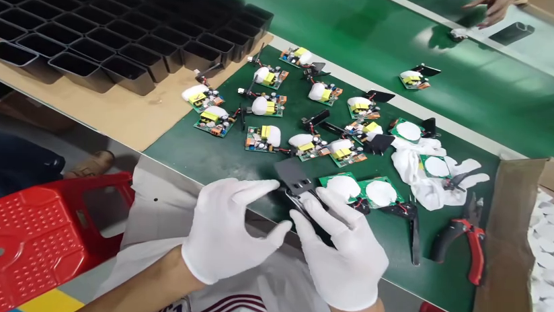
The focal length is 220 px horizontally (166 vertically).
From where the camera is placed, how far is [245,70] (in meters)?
0.368

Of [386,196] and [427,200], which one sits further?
[427,200]

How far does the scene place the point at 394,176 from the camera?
1.328 feet

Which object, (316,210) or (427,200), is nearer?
(316,210)

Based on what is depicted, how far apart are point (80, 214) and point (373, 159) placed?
0.674m

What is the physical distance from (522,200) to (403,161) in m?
0.181

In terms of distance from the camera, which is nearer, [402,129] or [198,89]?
[198,89]

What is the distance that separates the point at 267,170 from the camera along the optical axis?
34.6 cm

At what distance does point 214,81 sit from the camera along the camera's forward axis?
1.143ft

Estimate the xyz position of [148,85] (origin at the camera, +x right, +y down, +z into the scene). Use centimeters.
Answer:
(-19.5, -13.9, 30.1)

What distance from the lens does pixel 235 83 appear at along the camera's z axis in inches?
13.96

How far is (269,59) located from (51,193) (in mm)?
641

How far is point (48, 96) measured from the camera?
0.275m

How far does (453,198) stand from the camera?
16.61 inches

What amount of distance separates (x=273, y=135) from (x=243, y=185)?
110 mm

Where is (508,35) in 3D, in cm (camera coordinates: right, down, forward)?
(66.7, -46.1, 63.8)

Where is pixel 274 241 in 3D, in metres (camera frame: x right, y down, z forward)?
(-0.005, 0.129, 0.294)

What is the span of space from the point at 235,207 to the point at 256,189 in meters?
0.037

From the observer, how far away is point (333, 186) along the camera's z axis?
0.343m

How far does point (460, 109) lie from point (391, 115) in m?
0.427

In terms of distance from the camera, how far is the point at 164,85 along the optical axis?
319mm
